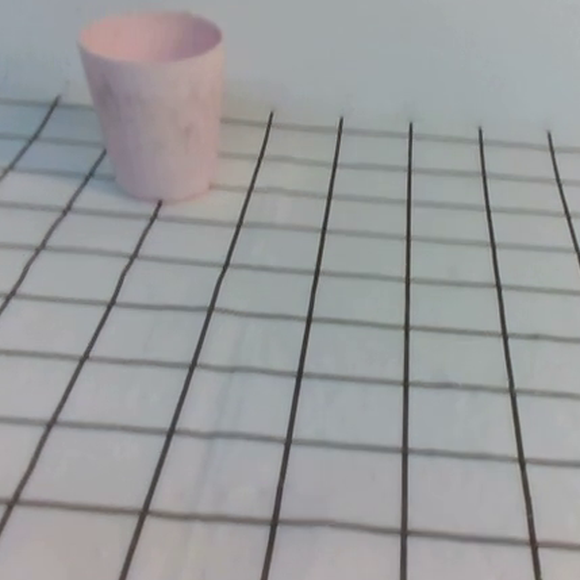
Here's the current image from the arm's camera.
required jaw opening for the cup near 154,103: 64 mm
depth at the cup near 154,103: 419 mm
